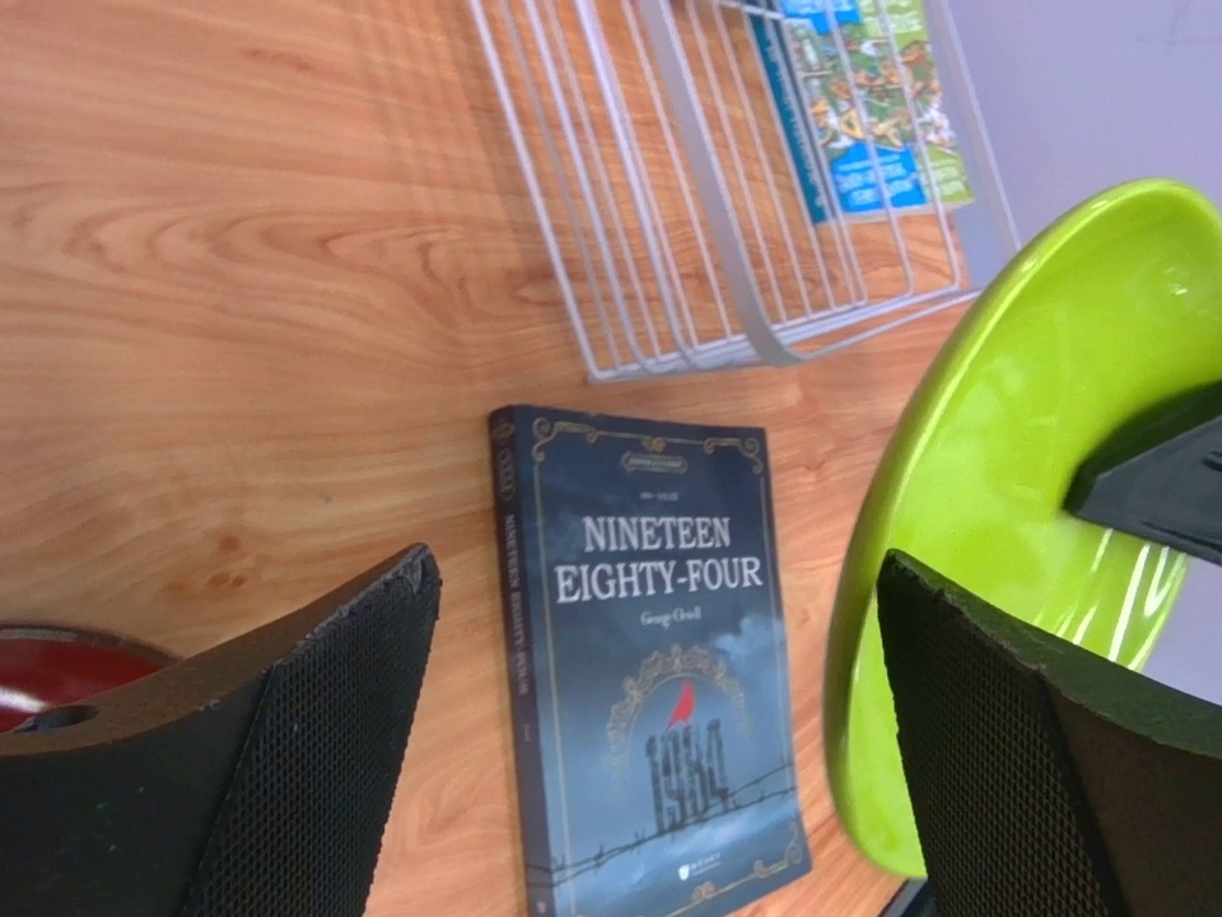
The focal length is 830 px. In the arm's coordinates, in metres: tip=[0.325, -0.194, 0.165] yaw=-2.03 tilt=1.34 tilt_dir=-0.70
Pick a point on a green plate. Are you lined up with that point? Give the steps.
Green plate: pixel (1101, 326)
Going straight down, the gripper lands at: (290, 650)
Gap right in the image ~ 0.076 m
Gap up in the image ~ 0.059 m
Image right, in the arm's axes = (cos(yaw), sin(yaw)) = (cos(-2.03), sin(-2.03)) = (-0.443, -0.896)
Image up, in the arm's axes = (-sin(yaw), cos(yaw)) = (0.896, -0.443)
Move = gap right * image right + gap up * image up = 0.076 * (-0.443, -0.896) + 0.059 * (0.896, -0.443) = (0.019, -0.094) m
Goal = tip + move = (0.325, -0.194) + (0.019, -0.094) = (0.344, -0.288) m
Distance to move = sqrt(0.019**2 + (-0.094)**2) = 0.096 m
Lined up (within 0.02 m)? 0.096 >= 0.02, so no
